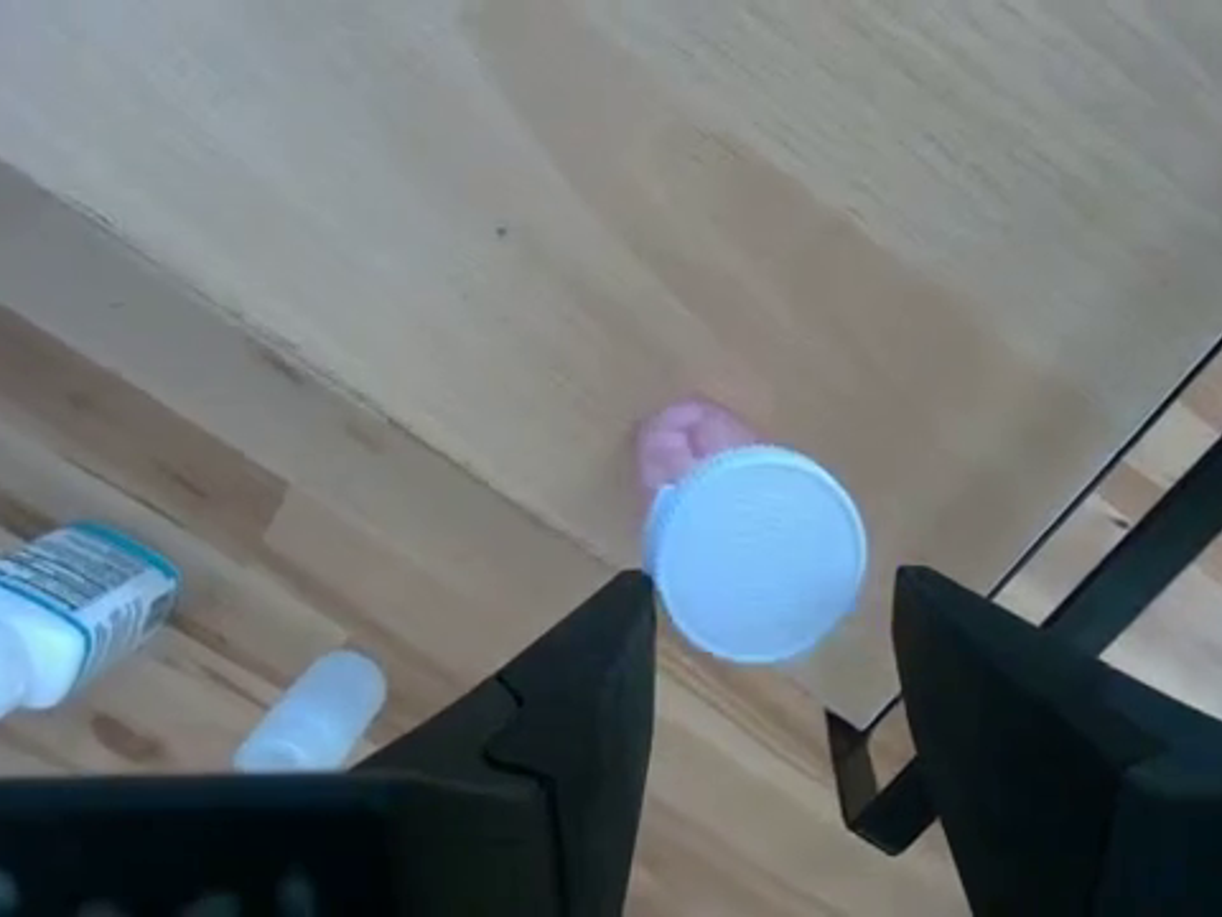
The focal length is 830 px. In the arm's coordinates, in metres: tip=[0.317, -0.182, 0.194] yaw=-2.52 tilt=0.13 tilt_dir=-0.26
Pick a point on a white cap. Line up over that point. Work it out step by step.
White cap: at (757, 538)
Where the gripper would land: (790, 602)
Error right in the image ~ -0.005 m
Error up in the image ~ 0.011 m
Image right, in the arm's axes = (cos(yaw), sin(yaw)) = (cos(-2.52), sin(-2.52)) = (-0.813, -0.582)
Image up, in the arm's axes = (-sin(yaw), cos(yaw)) = (0.582, -0.813)
Move = error right * image right + error up * image up = -0.005 * (-0.813, -0.582) + 0.011 * (0.582, -0.813) = (0.010, -0.006) m
New position = tip + move = (0.317, -0.182) + (0.010, -0.006) = (0.327, -0.188) m
Distance to move = sqrt(0.010**2 + (-0.006)**2) = 0.012 m
Lined up before the move (within 0.02 m)? 0.012 < 0.02, so yes
